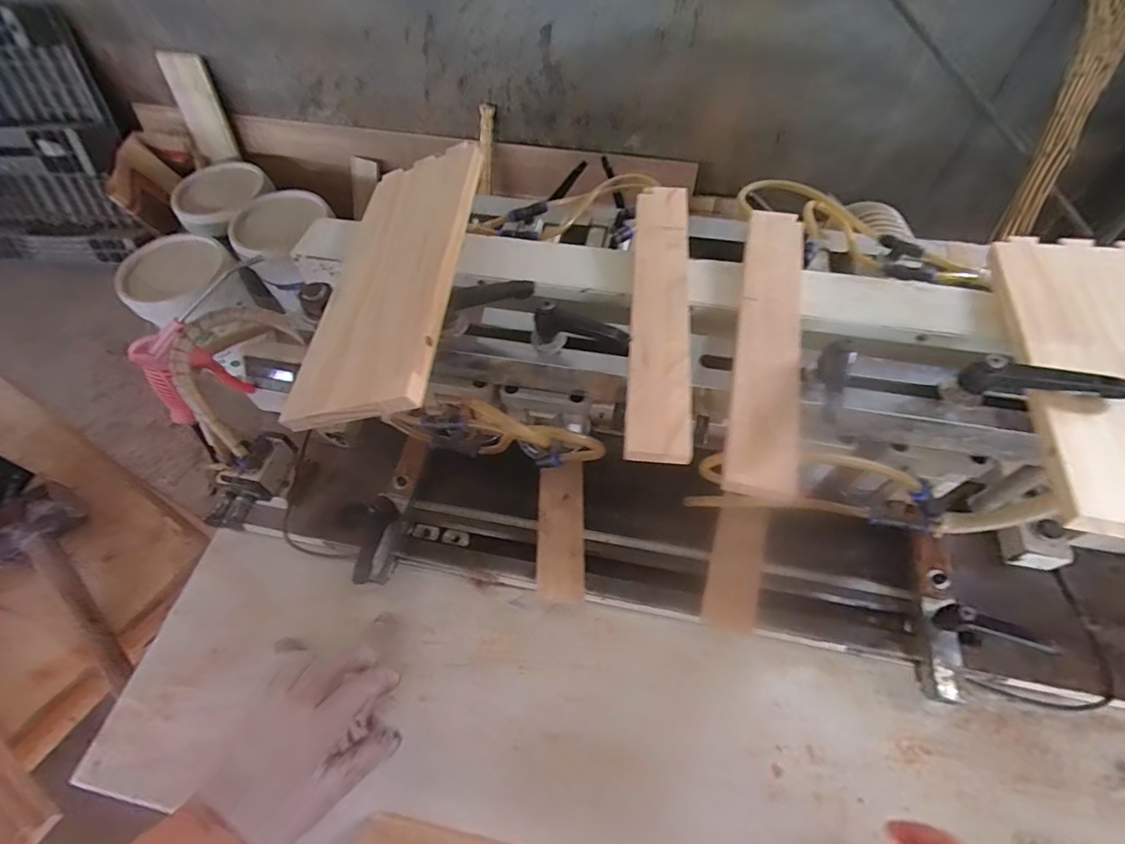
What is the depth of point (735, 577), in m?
0.491
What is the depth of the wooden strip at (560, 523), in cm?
51.6
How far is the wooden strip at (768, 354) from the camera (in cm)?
40.6
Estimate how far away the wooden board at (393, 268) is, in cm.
43.0
